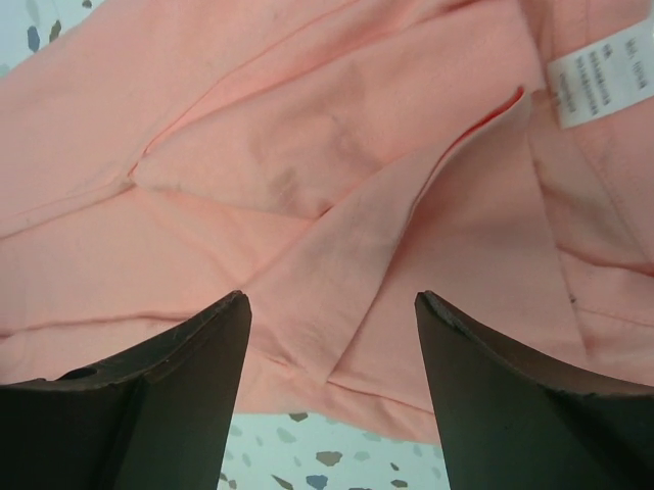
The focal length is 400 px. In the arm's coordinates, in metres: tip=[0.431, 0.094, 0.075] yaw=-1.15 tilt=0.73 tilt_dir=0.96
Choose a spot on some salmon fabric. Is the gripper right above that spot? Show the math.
Salmon fabric: pixel (332, 158)
Where the gripper would land: (384, 256)
Gap right in the image ~ -0.028 m
Gap up in the image ~ 0.049 m
Image right, in the arm's axes = (cos(yaw), sin(yaw)) = (cos(-1.15), sin(-1.15)) = (0.408, -0.913)
Image up, in the arm's axes = (-sin(yaw), cos(yaw)) = (0.913, 0.408)
Move = gap right * image right + gap up * image up = -0.028 * (0.408, -0.913) + 0.049 * (0.913, 0.408) = (0.033, 0.046) m
Goal = tip + move = (0.431, 0.094) + (0.033, 0.046) = (0.464, 0.140) m
Length of the move = sqrt(0.033**2 + 0.046**2) = 0.057 m
Lined up (within 0.02 m)? 0.057 >= 0.02, so no
